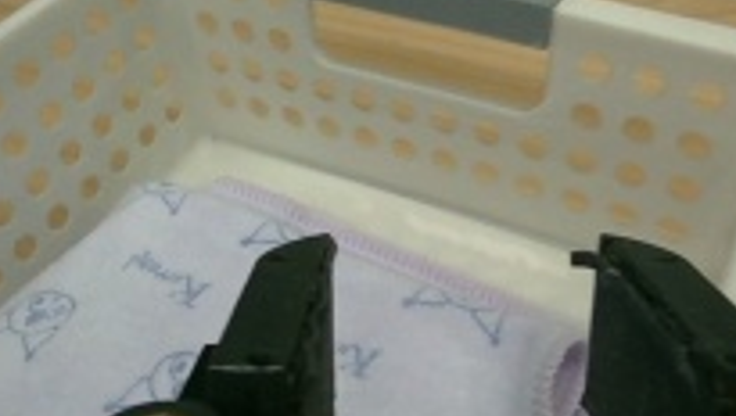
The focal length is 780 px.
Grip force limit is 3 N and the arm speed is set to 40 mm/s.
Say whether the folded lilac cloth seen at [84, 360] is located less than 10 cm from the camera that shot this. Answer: Nope
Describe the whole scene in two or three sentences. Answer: A pale lilac cloth with blue line drawings and lettering lies in a white plastic basket with round holes in its sides. Two black gripper fingers reach in from the bottom of the view. A light wood-coloured surface shows through the holes and the handle opening.
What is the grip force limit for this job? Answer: The grip force limit is 3 N.
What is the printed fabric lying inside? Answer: A white plastic basket with holes.
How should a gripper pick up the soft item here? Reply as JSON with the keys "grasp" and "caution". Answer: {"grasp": "pinch a raised fold or edge of the fabric between the fingers", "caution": "lift slowly and avoid catching the container's sides"}
